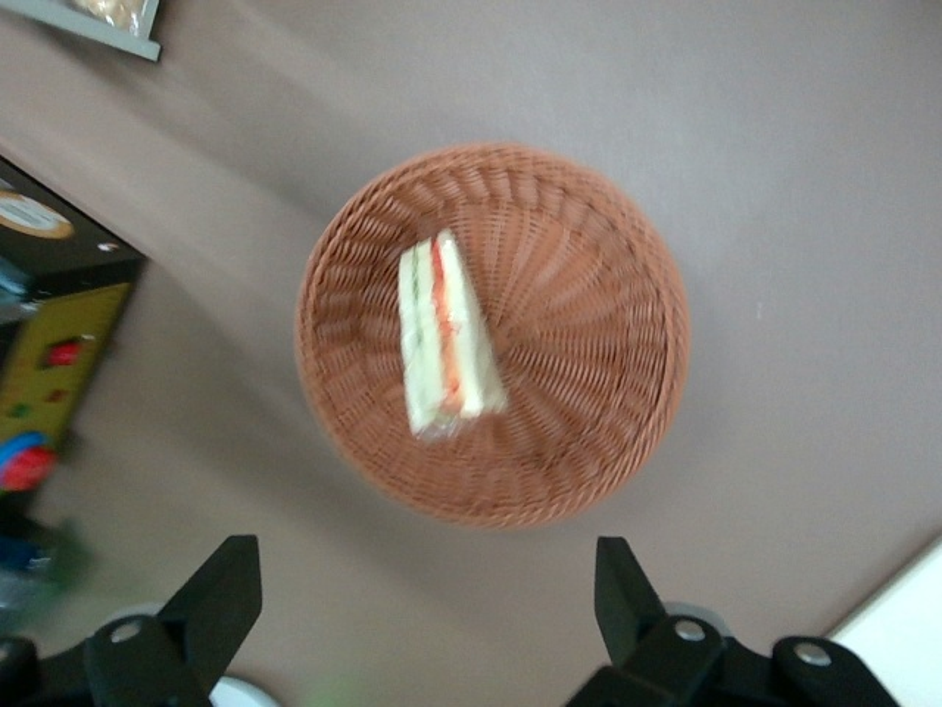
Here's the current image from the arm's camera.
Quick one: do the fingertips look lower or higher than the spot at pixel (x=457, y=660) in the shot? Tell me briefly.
The fingertips are higher in the shot.
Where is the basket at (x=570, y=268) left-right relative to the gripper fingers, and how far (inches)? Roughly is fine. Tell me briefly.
Just about 3 inches right.
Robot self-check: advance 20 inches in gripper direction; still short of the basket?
no
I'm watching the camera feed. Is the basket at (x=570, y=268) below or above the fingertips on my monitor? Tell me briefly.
The basket at (x=570, y=268) appears above the fingertips in the picture.
